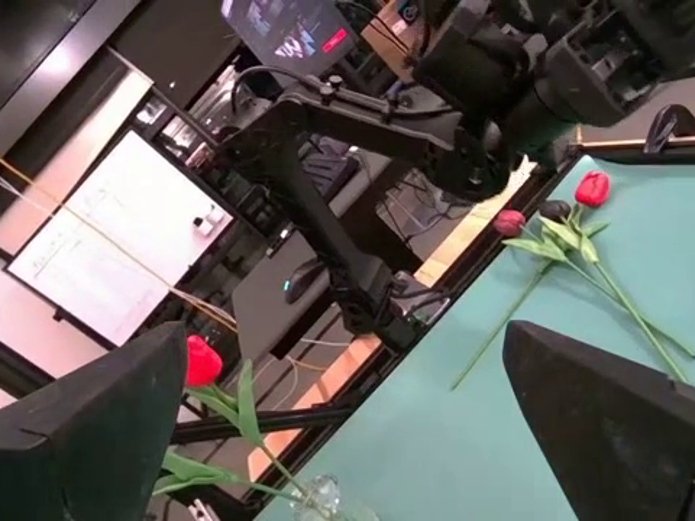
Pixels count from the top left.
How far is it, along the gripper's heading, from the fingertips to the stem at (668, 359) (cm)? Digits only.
25.0
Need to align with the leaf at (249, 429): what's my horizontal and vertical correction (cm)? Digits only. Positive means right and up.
-6.7, -23.4
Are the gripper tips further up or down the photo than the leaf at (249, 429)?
up
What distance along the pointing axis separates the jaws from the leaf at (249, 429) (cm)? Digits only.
24.7
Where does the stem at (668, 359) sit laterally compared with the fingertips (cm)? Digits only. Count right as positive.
+29.5
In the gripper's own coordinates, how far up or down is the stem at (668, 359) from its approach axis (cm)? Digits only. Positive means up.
-16.4
